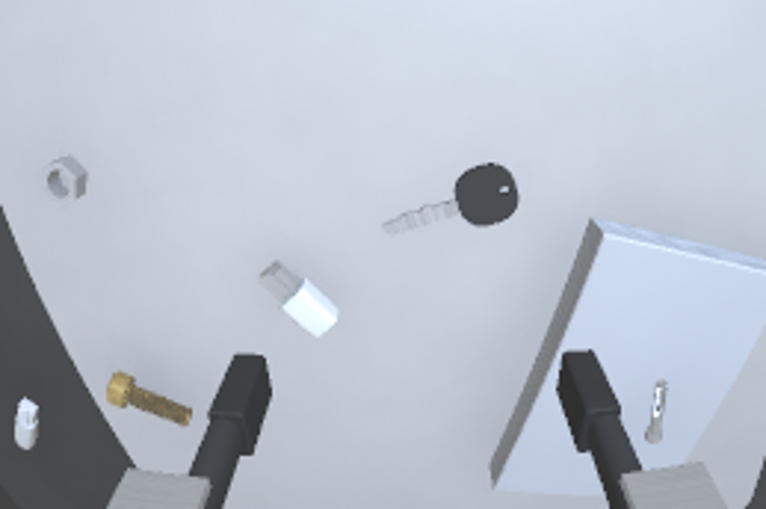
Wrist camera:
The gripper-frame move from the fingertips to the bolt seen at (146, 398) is 0.139 m left, 0.096 m down and 0.094 m forward.
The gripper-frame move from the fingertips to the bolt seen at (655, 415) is 0.118 m right, 0.093 m down and 0.079 m forward.
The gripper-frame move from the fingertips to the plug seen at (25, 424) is 0.244 m left, 0.134 m down and 0.095 m forward.
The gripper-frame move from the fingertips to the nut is 0.164 m left, 0.019 m up and 0.101 m forward.
